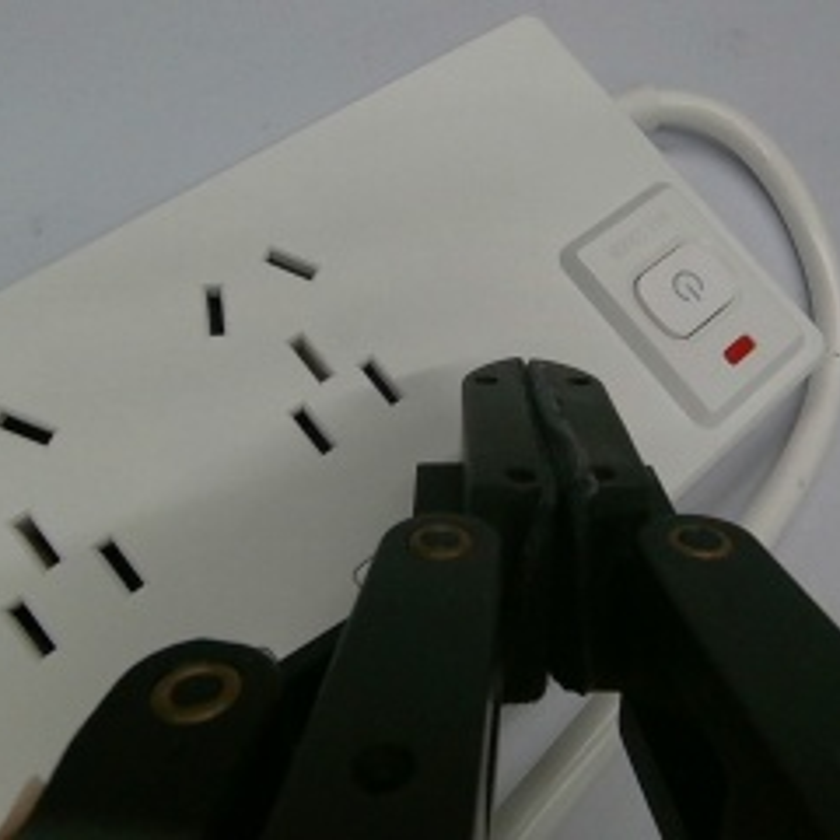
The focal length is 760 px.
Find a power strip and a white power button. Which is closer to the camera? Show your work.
Power strip: pixel (92, 481), depth: about 10.2 cm
White power button: pixel (687, 288), depth: about 12.6 cm
Depths: 10.2 < 12.6
Closer: power strip
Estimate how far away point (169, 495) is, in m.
0.103
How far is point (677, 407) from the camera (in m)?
0.122
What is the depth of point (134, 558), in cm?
10.0
